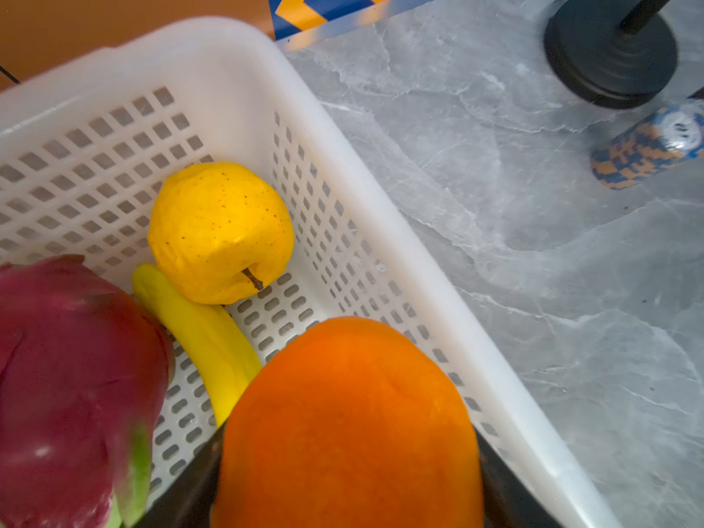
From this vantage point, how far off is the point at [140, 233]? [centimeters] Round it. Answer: 18
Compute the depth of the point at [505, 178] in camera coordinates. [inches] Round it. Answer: 10
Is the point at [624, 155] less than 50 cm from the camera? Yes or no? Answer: Yes.
